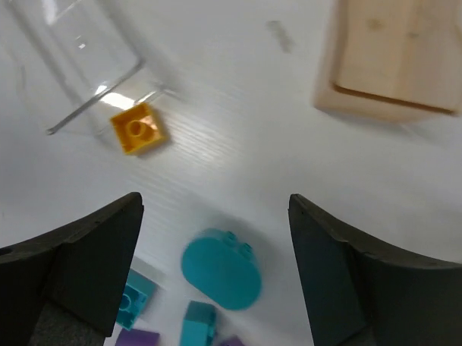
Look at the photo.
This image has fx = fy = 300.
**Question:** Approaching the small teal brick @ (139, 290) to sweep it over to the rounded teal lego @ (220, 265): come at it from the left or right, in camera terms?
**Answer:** Left.

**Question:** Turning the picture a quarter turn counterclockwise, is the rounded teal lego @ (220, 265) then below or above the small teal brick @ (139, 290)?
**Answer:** Above.

